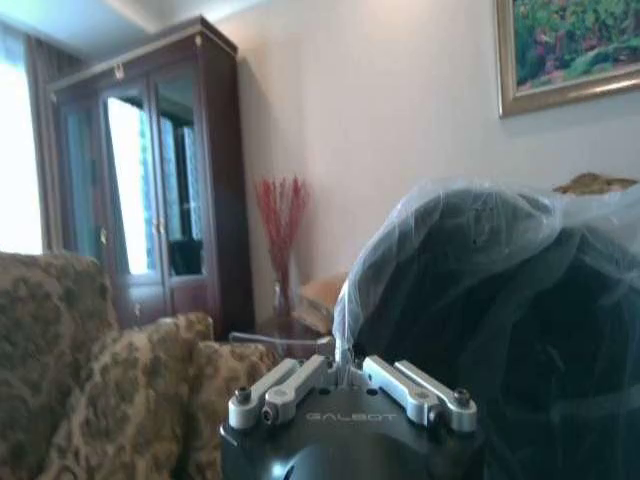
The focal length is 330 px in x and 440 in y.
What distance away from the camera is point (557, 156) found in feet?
6.291

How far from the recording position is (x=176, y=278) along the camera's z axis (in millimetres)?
2362

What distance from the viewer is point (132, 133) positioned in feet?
8.154

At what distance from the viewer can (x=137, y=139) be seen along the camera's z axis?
96.86 inches

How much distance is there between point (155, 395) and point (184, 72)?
189.5cm

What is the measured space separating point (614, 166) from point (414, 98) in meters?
1.172

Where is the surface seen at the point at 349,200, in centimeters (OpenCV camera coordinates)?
(18.9, -22.7, 234.7)

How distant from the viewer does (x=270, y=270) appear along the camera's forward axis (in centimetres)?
257.5

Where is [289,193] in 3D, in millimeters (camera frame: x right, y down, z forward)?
(-256, -277, 2458)

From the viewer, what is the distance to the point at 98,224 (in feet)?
8.584

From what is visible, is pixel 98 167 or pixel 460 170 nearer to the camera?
pixel 460 170

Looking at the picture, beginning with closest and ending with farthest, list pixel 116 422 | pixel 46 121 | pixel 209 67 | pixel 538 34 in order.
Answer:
pixel 116 422
pixel 538 34
pixel 209 67
pixel 46 121

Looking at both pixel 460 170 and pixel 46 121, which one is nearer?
pixel 460 170

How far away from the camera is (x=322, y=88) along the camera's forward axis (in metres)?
2.394

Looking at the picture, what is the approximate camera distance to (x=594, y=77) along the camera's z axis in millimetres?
1848

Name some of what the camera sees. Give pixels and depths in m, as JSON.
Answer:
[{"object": "bag", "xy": [481, 301], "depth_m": 0.255}]

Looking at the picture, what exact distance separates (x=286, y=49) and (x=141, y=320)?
187.2 centimetres

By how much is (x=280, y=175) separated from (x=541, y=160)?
175.7cm
